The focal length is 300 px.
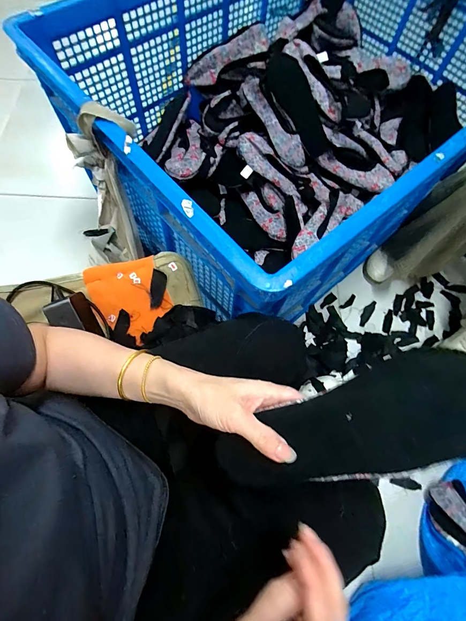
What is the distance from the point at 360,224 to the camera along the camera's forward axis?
15.56 inches

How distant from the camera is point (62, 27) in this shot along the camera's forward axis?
1.712 ft

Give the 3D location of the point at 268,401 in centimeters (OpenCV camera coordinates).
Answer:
(3.4, 8.7, 28.6)

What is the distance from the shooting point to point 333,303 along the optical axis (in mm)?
945

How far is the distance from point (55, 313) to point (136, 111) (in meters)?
0.582

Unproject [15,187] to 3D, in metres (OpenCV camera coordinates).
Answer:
(-0.913, -0.519, 1.263)

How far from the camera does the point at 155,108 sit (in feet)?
2.583

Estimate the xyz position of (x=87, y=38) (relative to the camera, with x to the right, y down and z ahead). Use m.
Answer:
(-0.273, -0.510, 0.562)

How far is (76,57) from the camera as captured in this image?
57.3 cm

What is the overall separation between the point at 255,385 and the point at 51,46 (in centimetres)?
69.1

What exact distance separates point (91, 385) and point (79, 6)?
0.628 metres

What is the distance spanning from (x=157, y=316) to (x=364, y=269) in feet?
2.516

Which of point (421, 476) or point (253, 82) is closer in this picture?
point (253, 82)

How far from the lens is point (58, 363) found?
0.329 m

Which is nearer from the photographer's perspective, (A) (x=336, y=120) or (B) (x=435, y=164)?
(B) (x=435, y=164)

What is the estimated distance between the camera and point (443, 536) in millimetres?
711

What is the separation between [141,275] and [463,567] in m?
0.898

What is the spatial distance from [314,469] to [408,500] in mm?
716

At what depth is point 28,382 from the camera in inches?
12.51

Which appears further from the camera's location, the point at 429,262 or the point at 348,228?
the point at 429,262

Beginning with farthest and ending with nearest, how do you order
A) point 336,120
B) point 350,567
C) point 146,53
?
point 336,120 → point 146,53 → point 350,567

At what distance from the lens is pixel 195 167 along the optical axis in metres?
0.751

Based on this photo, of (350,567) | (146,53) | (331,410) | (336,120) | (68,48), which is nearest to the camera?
(331,410)
